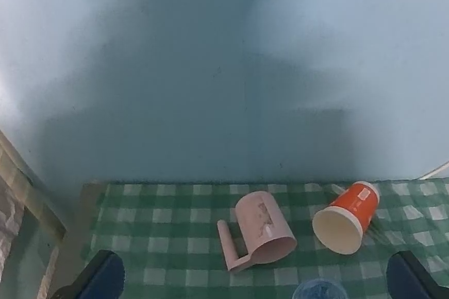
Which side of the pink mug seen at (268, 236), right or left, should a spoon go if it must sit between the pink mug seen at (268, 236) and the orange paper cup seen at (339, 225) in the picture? right
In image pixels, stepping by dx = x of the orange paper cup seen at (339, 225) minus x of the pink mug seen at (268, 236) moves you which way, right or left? right
